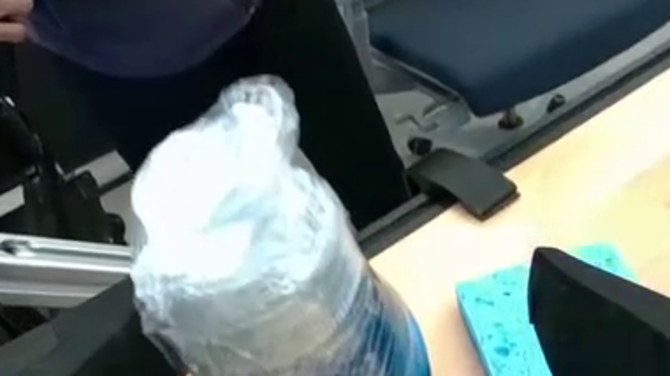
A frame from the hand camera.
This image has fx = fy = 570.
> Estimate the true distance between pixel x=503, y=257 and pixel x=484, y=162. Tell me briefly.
From pixel x=503, y=257 to pixel x=484, y=162 it is 2.2 inches.
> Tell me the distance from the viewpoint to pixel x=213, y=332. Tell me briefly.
Pixel x=213, y=332 lies at roughly 2.5 inches from the camera.
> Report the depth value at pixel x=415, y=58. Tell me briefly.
From the lens, pixel x=415, y=58 is about 38.3 inches away.
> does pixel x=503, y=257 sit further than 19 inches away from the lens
No.
